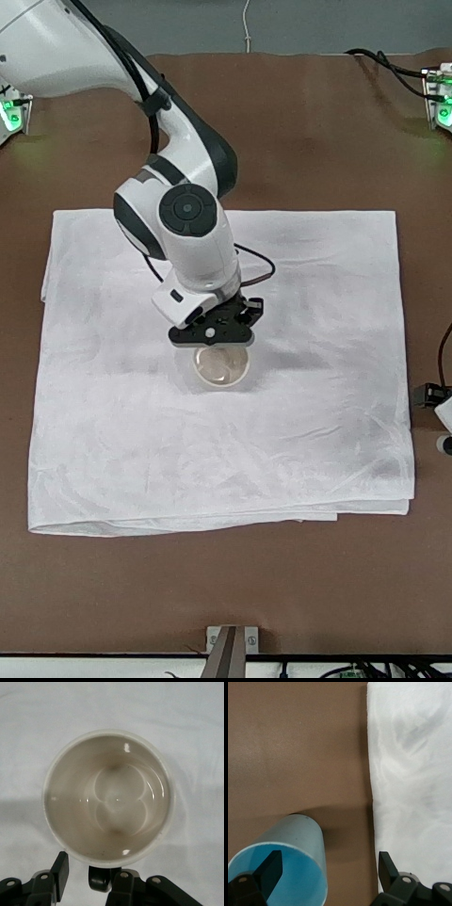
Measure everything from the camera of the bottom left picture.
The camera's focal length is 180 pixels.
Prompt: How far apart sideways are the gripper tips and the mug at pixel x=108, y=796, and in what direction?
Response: 2.0 centimeters to the right

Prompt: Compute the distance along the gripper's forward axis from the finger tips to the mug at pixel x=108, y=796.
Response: 3.2 centimeters

